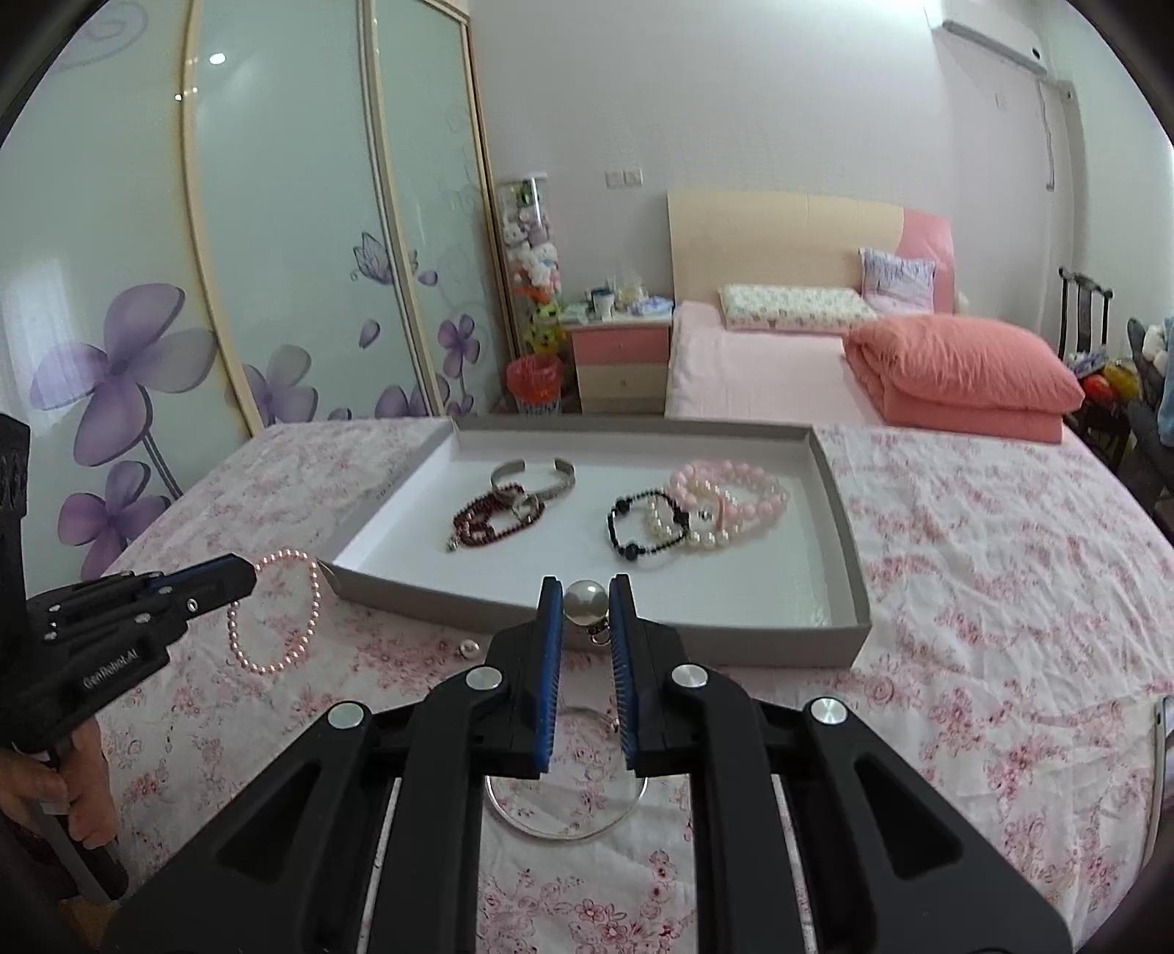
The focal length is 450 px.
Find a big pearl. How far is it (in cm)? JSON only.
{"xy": [585, 601], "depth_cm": 11.7}
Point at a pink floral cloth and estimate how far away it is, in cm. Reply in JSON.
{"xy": [963, 534], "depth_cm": 24.8}
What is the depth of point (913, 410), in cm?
92.7
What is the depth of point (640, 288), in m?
2.064
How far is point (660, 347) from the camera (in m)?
1.910
